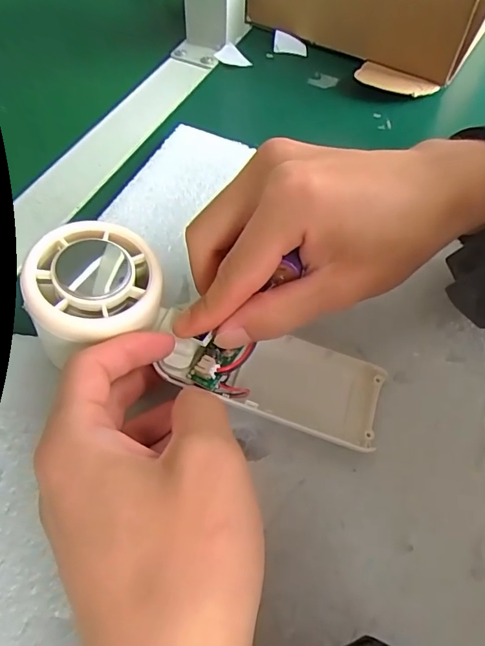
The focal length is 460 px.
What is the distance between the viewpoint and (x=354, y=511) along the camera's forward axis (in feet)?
0.65

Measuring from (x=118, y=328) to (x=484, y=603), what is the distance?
0.18m

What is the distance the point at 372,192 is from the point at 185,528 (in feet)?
0.44

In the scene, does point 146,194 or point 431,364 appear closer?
point 431,364

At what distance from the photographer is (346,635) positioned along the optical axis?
172 millimetres

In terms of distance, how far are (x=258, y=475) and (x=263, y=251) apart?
0.330 ft

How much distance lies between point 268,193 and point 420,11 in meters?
0.30

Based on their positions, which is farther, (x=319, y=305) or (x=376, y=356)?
(x=376, y=356)

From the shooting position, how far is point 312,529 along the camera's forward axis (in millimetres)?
194

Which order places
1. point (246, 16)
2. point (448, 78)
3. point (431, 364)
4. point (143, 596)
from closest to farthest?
point (143, 596)
point (431, 364)
point (448, 78)
point (246, 16)

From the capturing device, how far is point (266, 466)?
0.685 feet

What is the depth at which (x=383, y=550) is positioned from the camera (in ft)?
0.62

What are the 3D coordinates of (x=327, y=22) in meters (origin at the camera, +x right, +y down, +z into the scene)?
(0.071, -0.251, 0.386)

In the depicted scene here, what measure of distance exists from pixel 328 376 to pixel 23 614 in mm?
157

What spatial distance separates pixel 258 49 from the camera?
40.7 cm

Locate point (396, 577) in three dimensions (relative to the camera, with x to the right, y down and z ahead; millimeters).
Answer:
(62, 102, 185)

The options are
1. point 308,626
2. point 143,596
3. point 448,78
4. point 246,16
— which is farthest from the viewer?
point 246,16

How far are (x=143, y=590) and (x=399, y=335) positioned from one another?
180mm

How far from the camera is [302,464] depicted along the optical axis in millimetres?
209

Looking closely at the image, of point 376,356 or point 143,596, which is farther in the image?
point 376,356

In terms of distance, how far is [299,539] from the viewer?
192 mm

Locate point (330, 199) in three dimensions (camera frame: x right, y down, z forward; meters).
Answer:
(0.031, -0.044, 0.165)

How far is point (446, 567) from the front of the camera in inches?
7.35
